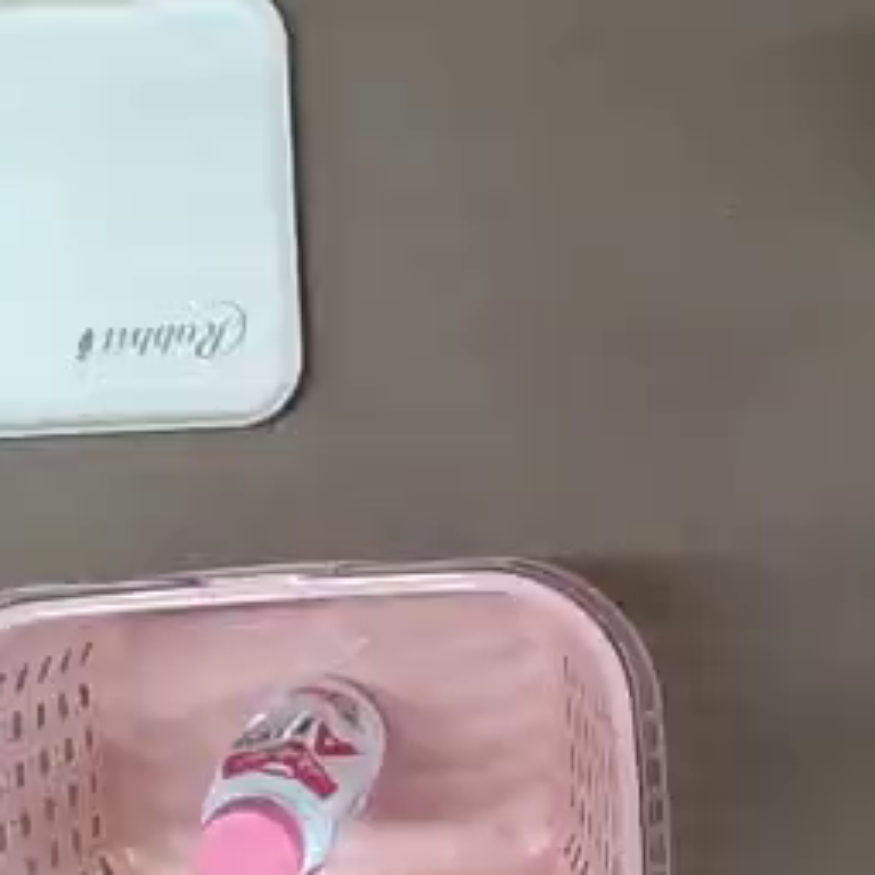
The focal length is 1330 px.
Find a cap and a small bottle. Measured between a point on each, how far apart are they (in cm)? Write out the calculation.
Cap: at (251, 859), depth ≈ 47.6 cm
Small bottle: at (299, 774), depth ≈ 51.9 cm
Difference in the image plane ≈ 2.6 cm
Depth difference = 51.9 - 47.6 = 4.3 cm
Distance = sqrt(difference in the image plane^2 + depth difference^2) = sqrt(2.6^2 + 4.3^2) = 5.0 cm
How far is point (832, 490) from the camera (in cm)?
66.6
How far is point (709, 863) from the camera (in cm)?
67.8
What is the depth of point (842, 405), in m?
0.664
